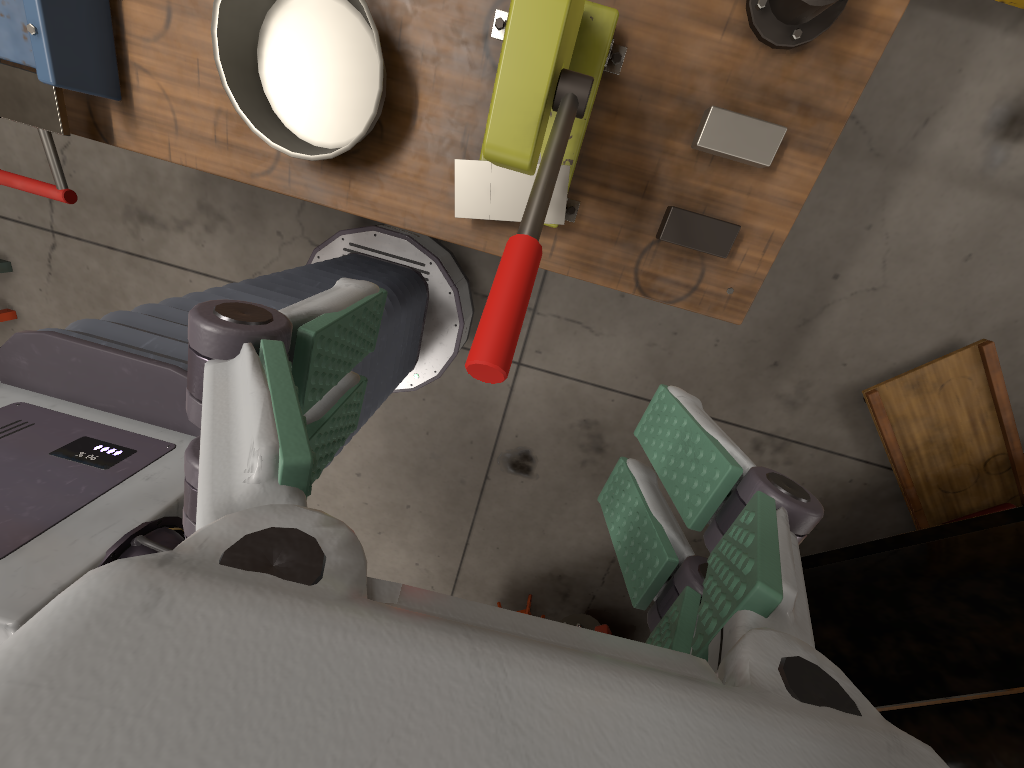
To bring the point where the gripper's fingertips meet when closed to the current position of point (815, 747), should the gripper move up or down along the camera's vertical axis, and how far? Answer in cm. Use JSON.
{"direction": "down", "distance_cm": 2.0}

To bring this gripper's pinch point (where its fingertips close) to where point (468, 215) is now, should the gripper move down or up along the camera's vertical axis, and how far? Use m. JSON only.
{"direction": "up", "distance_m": 0.272}

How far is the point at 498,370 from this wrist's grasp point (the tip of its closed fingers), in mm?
120

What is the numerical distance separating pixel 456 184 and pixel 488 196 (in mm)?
51

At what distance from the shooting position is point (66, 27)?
0.558 metres

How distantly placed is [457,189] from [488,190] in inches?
1.87

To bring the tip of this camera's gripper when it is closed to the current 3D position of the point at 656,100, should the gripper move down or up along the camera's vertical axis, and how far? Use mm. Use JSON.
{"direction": "up", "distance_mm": 416}

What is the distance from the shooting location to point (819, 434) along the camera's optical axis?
67.06 inches

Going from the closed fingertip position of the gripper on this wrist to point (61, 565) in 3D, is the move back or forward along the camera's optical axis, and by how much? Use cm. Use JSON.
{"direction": "forward", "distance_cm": 23.4}

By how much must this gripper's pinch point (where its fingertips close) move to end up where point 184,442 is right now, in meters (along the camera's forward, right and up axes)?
(0.400, -0.424, -0.065)

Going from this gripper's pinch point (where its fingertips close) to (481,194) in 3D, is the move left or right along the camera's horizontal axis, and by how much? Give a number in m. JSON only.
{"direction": "left", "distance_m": 0.044}

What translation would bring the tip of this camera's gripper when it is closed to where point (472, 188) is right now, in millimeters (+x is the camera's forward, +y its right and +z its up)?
(484, -57, 306)

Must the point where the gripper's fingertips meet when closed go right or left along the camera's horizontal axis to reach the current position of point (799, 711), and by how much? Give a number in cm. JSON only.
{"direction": "right", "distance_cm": 3.0}

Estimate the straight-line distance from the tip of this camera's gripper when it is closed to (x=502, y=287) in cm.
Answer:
16.0

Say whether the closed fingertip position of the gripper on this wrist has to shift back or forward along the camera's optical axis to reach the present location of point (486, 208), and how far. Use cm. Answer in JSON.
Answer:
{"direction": "forward", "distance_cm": 49.4}

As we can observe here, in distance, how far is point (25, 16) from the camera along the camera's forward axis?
1.831 feet

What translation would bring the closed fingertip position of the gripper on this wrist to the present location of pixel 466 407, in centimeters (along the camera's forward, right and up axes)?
(169.5, -20.2, -9.4)

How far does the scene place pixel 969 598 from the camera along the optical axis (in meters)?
1.168

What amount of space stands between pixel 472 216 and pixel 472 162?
7.4 cm

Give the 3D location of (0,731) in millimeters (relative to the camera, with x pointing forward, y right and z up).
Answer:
(21, -26, -18)
